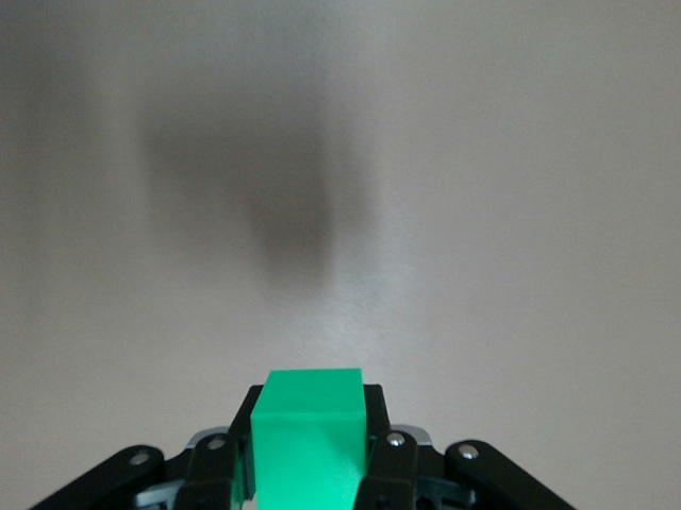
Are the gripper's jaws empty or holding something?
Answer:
Holding something
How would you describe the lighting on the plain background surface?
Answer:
Soft and dim, with blurry shadows
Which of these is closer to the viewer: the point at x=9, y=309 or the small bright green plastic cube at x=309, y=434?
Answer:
small bright green plastic cube at x=309, y=434
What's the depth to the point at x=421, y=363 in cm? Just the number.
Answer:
28
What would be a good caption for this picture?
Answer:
A black robotic gripper holds a bright green block above a plain grey surface.
